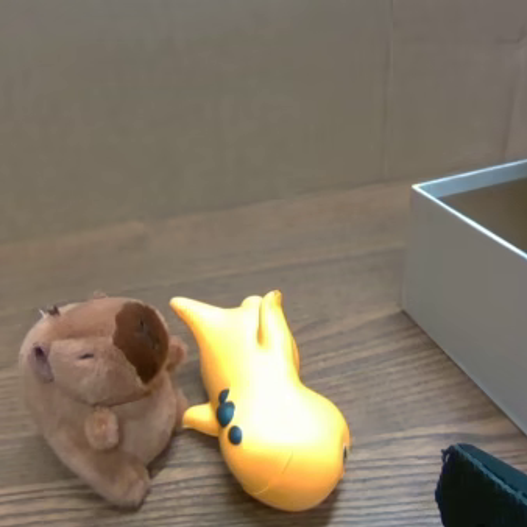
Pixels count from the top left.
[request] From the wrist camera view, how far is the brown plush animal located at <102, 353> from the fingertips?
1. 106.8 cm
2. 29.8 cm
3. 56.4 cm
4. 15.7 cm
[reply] 4.
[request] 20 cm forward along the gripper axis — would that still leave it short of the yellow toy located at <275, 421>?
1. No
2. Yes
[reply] 1.
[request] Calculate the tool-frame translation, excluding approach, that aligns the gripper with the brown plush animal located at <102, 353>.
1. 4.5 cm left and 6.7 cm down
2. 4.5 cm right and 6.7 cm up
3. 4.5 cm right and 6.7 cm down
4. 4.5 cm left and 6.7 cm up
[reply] 1.
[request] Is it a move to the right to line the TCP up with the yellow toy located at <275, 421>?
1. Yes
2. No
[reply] 1.
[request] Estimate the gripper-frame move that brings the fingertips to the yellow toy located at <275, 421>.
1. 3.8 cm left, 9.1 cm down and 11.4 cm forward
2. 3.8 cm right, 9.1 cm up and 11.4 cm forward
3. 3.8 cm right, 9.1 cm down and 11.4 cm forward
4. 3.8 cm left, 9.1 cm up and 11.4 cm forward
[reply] 3.
